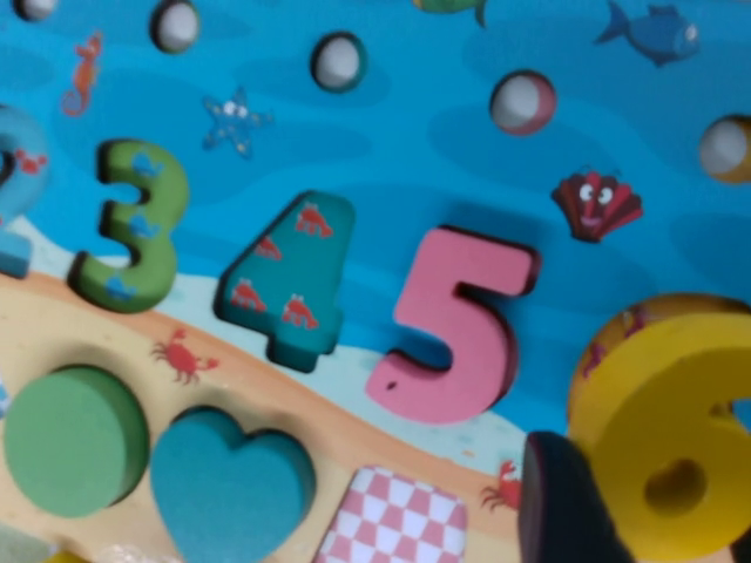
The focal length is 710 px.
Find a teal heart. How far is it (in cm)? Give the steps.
Location: (232, 492)
Edges: (151, 486), (315, 486)
Size in the image = 315 - 151 = 164 px
Physical size ≈ 3.5 cm
Distance from the camera = focal length · physical size / size in the image = 710 · 3.5 / 164 = 15.2 cm
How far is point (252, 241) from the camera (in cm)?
14.7
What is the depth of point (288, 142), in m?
0.143
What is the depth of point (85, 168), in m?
0.157
